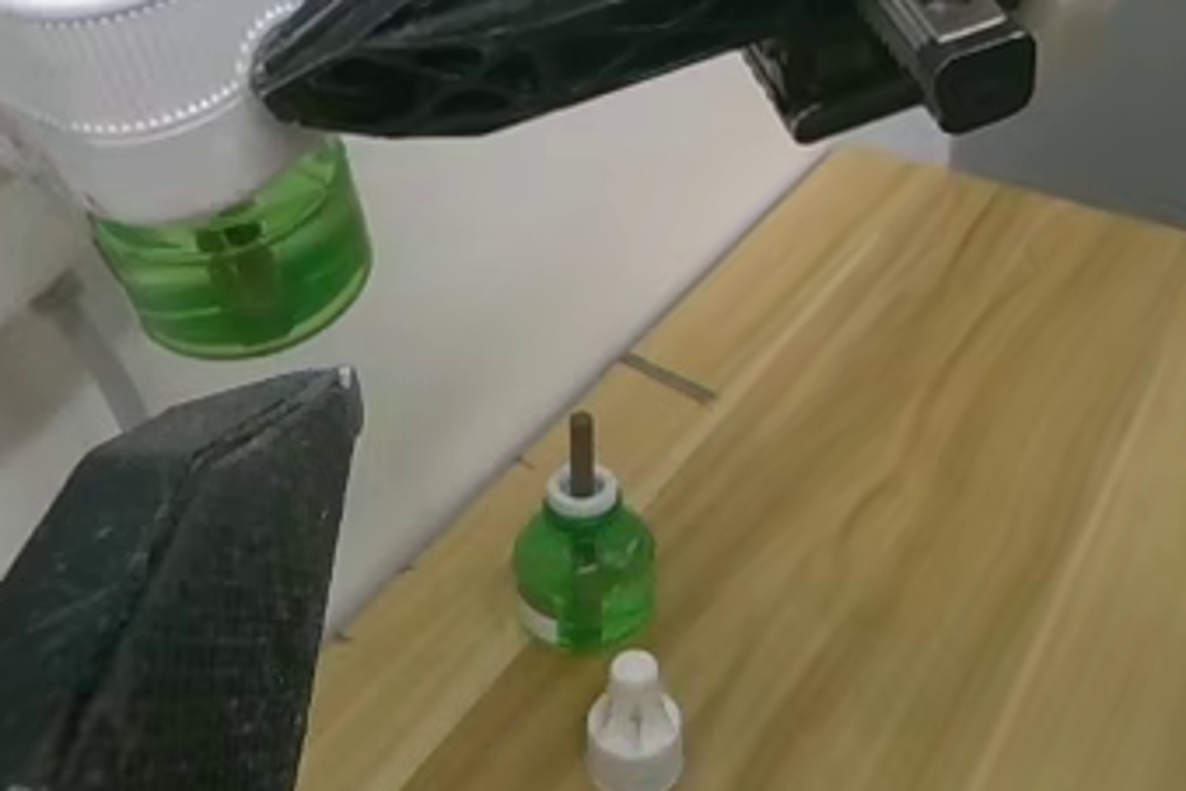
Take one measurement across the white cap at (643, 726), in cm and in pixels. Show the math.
Physical size ≈ 2.7 cm
Endpoints: (586, 726), (683, 726)
Apparent size = 683 - 586 = 97 px
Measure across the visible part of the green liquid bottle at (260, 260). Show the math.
Physical size ≈ 3.7 cm
Endpoints: (135, 303), (367, 224)
Apparent size = √((367 - 135)² + (303 - 224)²) = 245 px
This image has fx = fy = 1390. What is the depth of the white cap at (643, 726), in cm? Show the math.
Distance from the camera = focal length × physical size / apparent size = 1390 × 2.7 / 97 = 38.7 cm
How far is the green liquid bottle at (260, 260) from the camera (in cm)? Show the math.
Distance from the camera = focal length × physical size / apparent size = 1390 × 3.7 / 245 = 21.0 cm
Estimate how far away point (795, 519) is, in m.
0.480
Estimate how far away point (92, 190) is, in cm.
19.1
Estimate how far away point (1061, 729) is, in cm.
41.1
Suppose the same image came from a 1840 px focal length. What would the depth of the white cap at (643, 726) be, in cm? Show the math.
Distance from the camera = focal length × physical size / apparent size = 1840 × 2.7 / 97 = 51.2 cm
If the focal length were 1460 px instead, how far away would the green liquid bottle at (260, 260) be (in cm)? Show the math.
Distance from the camera = focal length × physical size / apparent size = 1460 × 3.7 / 245 = 22.0 cm
